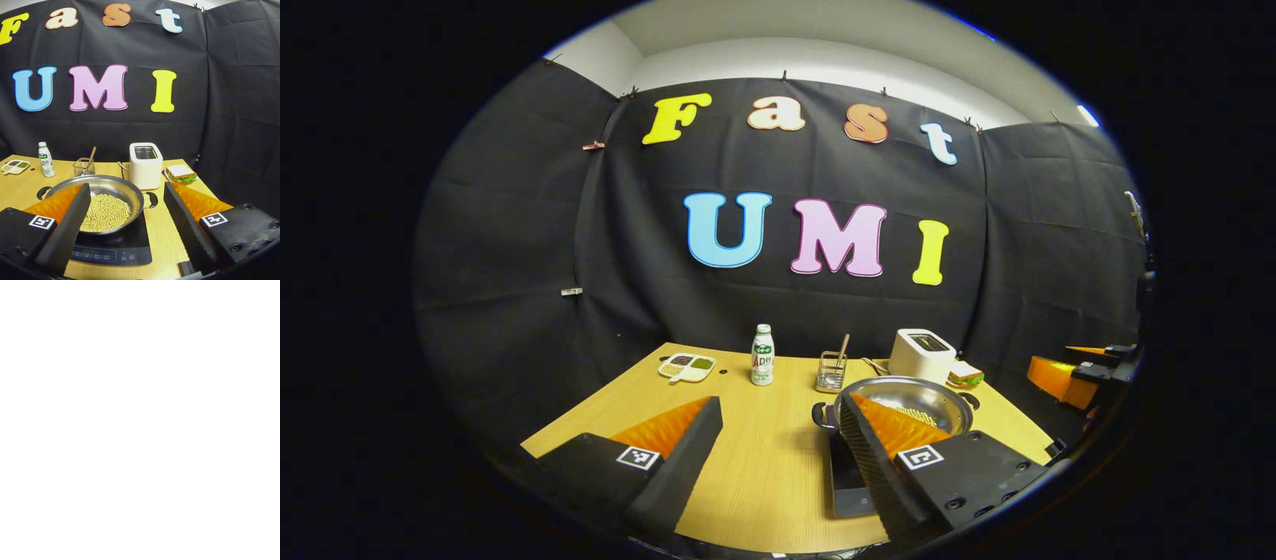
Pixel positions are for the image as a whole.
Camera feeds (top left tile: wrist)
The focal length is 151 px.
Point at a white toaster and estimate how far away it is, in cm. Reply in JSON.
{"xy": [145, 165], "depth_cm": 53.7}
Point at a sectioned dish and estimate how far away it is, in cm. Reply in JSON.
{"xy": [15, 166], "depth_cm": 66.0}
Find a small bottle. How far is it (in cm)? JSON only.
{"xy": [45, 159], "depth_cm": 62.4}
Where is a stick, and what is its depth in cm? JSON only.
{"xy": [92, 153], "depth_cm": 70.2}
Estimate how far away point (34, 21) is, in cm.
74.1
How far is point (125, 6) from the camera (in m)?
0.840
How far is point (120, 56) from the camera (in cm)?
89.7
